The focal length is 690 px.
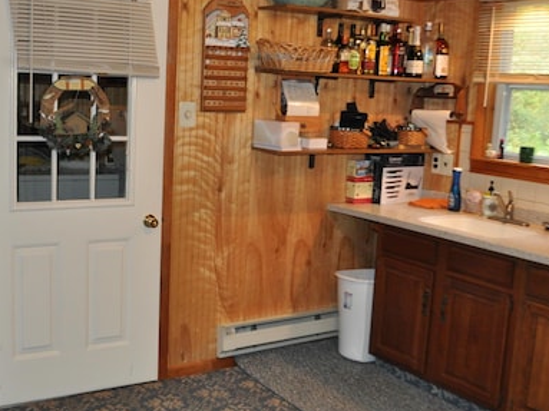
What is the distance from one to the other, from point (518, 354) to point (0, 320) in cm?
243

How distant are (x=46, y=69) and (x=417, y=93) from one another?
7.66 feet

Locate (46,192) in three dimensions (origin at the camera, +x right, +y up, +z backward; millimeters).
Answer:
(-1095, 61, -3225)

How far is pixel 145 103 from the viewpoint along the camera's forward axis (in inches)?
134

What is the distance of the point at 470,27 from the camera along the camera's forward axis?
416 centimetres

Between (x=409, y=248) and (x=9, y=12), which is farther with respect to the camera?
(x=409, y=248)

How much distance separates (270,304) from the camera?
161 inches

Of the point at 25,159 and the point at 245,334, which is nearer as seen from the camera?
the point at 25,159

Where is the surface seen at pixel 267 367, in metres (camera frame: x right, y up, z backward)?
(-0.04, -0.91, -3.92)

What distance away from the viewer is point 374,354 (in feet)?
13.3

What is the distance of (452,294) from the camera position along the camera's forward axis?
359 cm

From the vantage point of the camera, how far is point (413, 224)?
3.70m

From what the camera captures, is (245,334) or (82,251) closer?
(82,251)

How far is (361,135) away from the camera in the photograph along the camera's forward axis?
400 cm

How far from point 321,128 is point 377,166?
438 millimetres

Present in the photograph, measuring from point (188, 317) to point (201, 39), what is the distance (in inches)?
59.3

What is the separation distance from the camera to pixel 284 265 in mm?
4126

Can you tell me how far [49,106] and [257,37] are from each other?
4.09 feet

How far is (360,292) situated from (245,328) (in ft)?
2.29

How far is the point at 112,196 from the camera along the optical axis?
3422mm

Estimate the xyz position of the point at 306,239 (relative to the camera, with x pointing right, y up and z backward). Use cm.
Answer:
(19, -21, -420)
